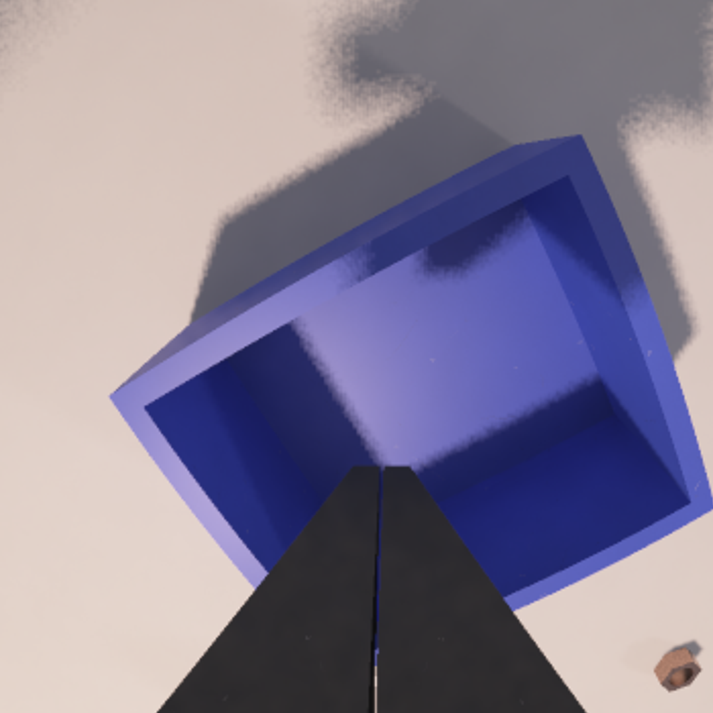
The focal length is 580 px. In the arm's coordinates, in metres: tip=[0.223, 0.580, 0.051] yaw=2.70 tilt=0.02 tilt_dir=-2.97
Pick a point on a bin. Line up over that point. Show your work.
Bin: at (443, 381)
Spot straight below the gripper: (381, 373)
Offset right in the picture ≈ 0.020 m
Offset up in the picture ≈ -0.003 m
Picture right, in the arm's axes = (cos(yaw), sin(yaw)) = (cos(2.70), sin(2.70)) = (-0.904, 0.427)
Picture up, in the arm's axes = (-sin(yaw), cos(yaw)) = (-0.427, -0.904)
Move = offset right × picture right + offset up × picture up = 0.020 × (-0.904, 0.427) + (-0.003) × (-0.427, -0.904) = (-0.017, 0.011) m
Goal = tip + move = (0.223, 0.580) + (-0.017, 0.011) = (0.206, 0.591) m
Length of the move = √((-0.017)² + 0.011²) = 0.02025 m
Lined up to begin with (within 0.02 m)? 0.02025 ≥ 0.02, so no
